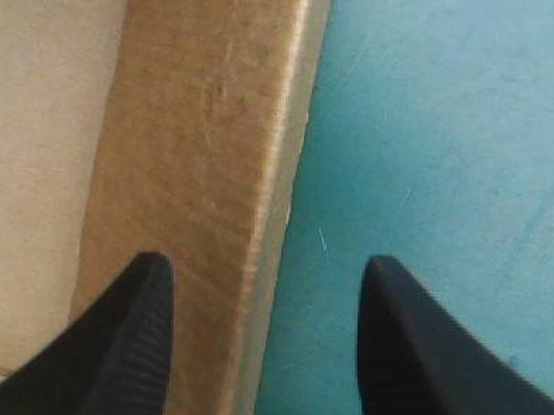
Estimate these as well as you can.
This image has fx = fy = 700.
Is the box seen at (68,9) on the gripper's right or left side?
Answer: Going by the photo, left.
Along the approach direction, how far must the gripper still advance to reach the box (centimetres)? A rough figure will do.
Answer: 15 centimeters more.
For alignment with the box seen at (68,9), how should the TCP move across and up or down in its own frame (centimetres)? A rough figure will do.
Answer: You'd move 7 centimeters to the left and 2 centimeters up.
